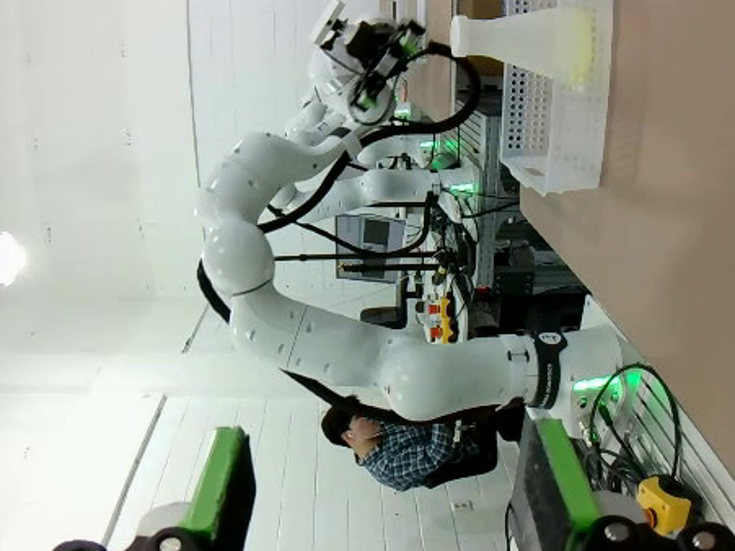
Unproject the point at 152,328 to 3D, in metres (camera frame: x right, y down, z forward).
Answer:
(-1.779, 0.433, 4.640)

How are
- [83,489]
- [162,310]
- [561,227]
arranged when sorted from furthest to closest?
1. [162,310]
2. [83,489]
3. [561,227]

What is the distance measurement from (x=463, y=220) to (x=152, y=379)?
288.2 cm

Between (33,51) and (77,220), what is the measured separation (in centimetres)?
151.1

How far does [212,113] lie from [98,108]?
37.79 inches

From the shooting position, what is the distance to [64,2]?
12.832ft

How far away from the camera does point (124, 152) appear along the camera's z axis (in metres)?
4.477

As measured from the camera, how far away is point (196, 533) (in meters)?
0.098

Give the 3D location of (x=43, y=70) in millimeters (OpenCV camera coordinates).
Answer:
(-2632, -1678, 4096)

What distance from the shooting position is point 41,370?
400.1cm

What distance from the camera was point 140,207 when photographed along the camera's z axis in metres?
4.685

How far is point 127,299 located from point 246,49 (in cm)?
243.2

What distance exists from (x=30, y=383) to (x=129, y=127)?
7.064 ft

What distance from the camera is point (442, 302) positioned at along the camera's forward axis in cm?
222.3

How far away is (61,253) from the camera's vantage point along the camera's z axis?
186.82 inches

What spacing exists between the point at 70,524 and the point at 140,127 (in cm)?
305.8

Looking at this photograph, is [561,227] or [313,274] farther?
[313,274]

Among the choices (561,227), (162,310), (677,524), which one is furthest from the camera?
(162,310)

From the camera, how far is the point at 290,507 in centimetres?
296.6

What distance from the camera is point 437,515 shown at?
2.941 meters

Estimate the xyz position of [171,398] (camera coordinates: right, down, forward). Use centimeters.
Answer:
(-133.5, 83.6, 381.0)

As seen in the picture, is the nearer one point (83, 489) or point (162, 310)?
point (83, 489)

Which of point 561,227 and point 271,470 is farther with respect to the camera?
point 271,470
